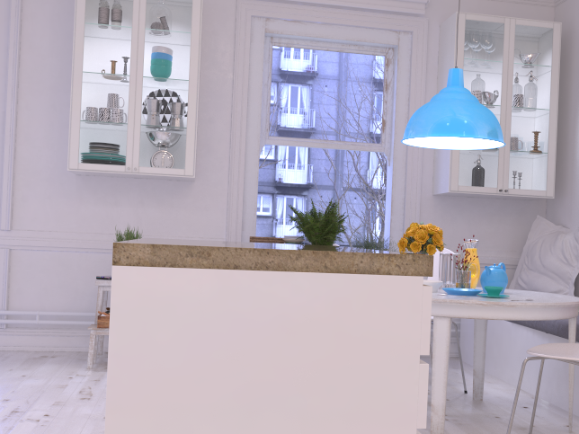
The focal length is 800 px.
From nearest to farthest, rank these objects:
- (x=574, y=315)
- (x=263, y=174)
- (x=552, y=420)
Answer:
(x=574, y=315), (x=552, y=420), (x=263, y=174)

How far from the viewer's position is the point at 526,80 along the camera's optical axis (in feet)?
18.9

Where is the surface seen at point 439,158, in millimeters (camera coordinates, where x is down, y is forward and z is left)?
(-440, 5948, -1128)

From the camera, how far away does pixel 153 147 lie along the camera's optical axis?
214 inches

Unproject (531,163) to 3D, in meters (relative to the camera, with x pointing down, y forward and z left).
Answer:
(-0.39, 5.76, -1.78)

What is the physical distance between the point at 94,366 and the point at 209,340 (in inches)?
146

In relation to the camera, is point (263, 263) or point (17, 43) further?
point (17, 43)

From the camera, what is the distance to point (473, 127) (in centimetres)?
403

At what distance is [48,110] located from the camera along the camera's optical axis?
226 inches

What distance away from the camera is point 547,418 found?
3.95 metres

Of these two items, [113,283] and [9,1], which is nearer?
[113,283]

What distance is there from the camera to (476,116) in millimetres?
4061

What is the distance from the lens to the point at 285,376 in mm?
1624

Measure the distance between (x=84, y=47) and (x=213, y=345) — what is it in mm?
4194

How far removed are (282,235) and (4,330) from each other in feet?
13.5

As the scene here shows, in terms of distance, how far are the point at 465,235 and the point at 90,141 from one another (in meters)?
2.83

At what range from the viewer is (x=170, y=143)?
5.44 metres

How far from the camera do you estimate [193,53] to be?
5474mm

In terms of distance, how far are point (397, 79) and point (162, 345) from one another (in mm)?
4801

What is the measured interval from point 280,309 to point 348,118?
4.65 meters

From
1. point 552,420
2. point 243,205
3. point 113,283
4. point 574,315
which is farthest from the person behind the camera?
point 243,205

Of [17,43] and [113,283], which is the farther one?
[17,43]

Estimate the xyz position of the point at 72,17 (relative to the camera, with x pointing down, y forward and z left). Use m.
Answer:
(-1.40, 5.77, 1.52)
